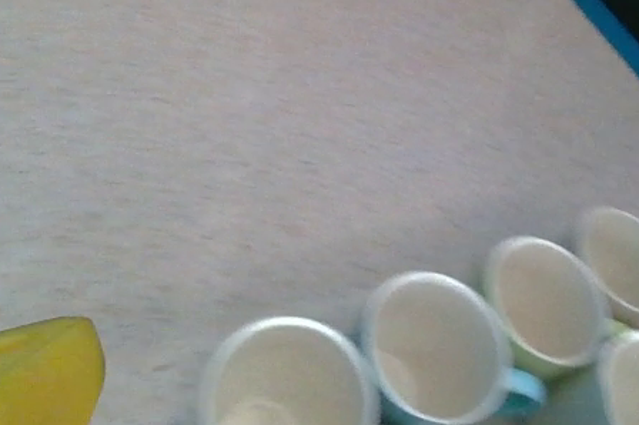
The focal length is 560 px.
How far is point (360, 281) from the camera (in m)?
0.426
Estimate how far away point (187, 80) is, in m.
0.494
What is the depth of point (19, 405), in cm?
7.4
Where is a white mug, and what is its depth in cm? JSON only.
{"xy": [548, 301], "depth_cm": 36.4}
